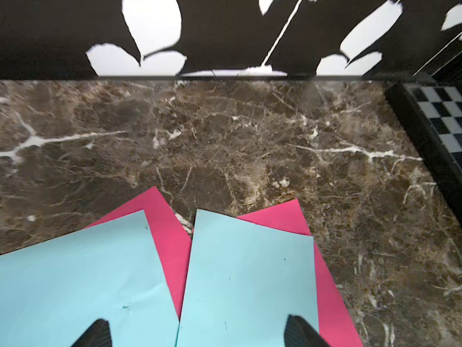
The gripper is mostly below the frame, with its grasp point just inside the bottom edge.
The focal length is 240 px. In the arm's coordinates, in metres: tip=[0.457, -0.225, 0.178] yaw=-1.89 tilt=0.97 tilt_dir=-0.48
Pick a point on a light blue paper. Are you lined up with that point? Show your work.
Light blue paper: at (91, 274)
Going straight down, the gripper lands at: (158, 326)
Error right in the picture ≈ -0.068 m
Error up in the picture ≈ 0.042 m
Picture right, in the arm's axes = (cos(yaw), sin(yaw)) = (cos(-1.89), sin(-1.89)) = (-0.314, -0.949)
Picture up, in the arm's axes = (-sin(yaw), cos(yaw)) = (0.949, -0.314)
Move = error right · picture right + error up · picture up = -0.068 · (-0.314, -0.949) + 0.042 · (0.949, -0.314) = (0.061, 0.051) m
Target = tip + move = (0.457, -0.225) + (0.061, 0.051) = (0.518, -0.174) m
Length of the move = √(0.061² + 0.051²) = 0.080 m
Lined up (within 0.02 m)? 0.080 ≥ 0.02, so no
